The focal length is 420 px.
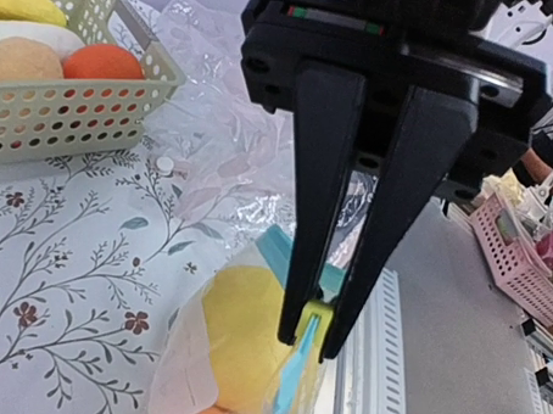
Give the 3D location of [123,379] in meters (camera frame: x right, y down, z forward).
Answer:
(-0.092, 0.104, 0.224)

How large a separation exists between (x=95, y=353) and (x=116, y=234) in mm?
96

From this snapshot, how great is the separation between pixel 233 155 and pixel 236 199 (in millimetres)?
125

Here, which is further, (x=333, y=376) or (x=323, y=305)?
(x=333, y=376)

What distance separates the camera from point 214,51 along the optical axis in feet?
1.166

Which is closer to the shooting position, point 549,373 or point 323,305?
point 323,305

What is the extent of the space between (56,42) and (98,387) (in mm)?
284

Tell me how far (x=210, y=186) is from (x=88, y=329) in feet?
0.449

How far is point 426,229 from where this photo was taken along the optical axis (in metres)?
0.642

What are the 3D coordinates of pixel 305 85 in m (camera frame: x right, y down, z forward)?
(0.008, -0.033, 0.109)

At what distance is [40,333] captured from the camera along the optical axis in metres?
0.210

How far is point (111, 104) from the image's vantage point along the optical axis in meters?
0.286

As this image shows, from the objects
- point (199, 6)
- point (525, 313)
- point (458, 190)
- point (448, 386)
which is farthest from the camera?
point (525, 313)

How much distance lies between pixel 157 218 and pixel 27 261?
11.5cm

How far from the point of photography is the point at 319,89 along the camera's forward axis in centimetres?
10.8

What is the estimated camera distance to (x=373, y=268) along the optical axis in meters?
0.108

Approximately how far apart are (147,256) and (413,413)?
284 millimetres

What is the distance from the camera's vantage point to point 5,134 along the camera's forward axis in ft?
0.781

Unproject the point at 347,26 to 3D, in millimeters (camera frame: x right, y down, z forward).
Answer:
(21, -53, 113)

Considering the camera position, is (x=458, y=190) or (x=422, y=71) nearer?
(x=422, y=71)

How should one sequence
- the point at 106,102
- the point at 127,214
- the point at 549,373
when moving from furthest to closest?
1. the point at 549,373
2. the point at 127,214
3. the point at 106,102

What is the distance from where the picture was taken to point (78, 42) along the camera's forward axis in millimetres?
338

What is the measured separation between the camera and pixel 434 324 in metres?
0.475
